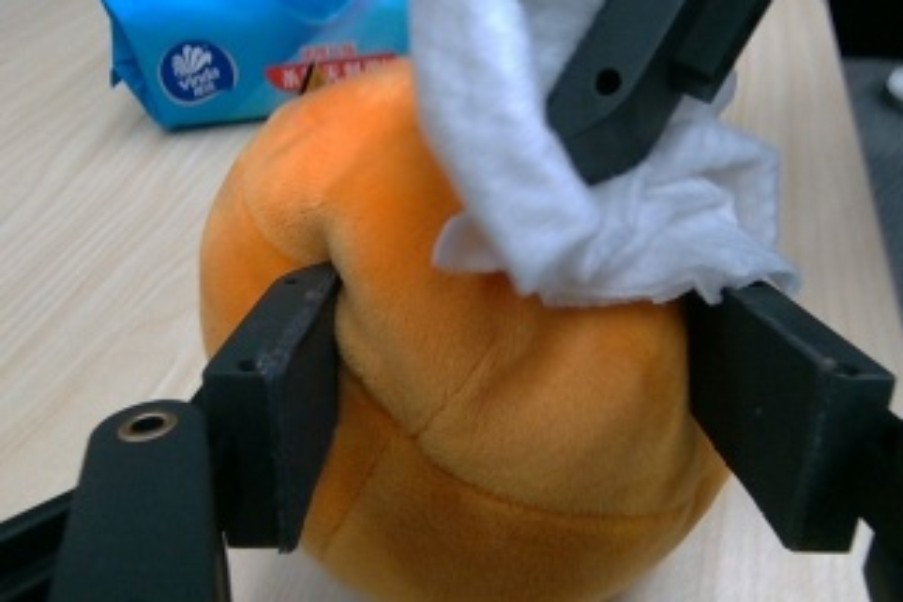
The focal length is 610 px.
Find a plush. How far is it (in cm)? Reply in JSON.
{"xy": [524, 471], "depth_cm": 7.7}
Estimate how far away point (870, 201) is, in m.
0.237
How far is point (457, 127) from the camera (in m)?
0.064
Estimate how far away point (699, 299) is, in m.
0.086
